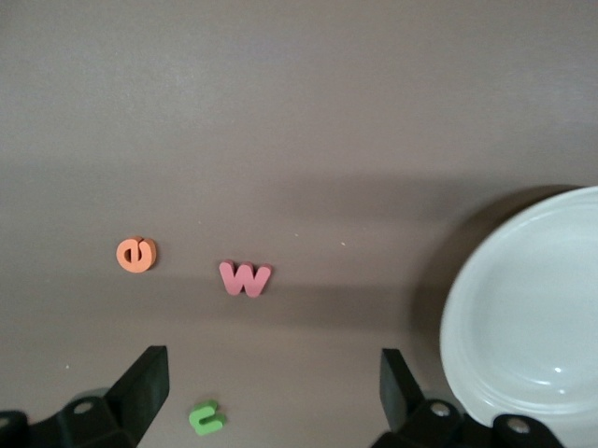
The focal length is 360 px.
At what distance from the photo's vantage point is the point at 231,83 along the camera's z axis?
234mm

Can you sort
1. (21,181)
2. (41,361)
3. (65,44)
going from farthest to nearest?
1. (41,361)
2. (21,181)
3. (65,44)

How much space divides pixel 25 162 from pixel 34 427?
0.21 meters

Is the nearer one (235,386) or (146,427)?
(146,427)

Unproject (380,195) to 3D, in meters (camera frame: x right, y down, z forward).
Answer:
(0.054, -0.021, 0.248)

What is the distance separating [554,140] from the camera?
0.775 ft

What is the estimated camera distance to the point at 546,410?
10.82 inches

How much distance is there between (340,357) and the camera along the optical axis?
0.28 metres

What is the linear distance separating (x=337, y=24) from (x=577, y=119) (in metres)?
0.17

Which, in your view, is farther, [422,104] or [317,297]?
[317,297]

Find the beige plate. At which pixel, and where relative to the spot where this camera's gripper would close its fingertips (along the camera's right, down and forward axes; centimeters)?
(523, 318), offset (17.3, 0.8, 9.8)

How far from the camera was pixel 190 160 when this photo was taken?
246mm

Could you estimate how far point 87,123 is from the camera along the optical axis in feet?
0.80

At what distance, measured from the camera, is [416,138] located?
23.9 centimetres

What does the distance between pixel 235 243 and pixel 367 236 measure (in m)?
0.09

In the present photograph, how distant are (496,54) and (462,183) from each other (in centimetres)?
8.3

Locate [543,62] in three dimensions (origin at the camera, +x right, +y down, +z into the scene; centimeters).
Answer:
(15.3, -10.3, 22.6)

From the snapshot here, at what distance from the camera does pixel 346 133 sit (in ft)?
0.79
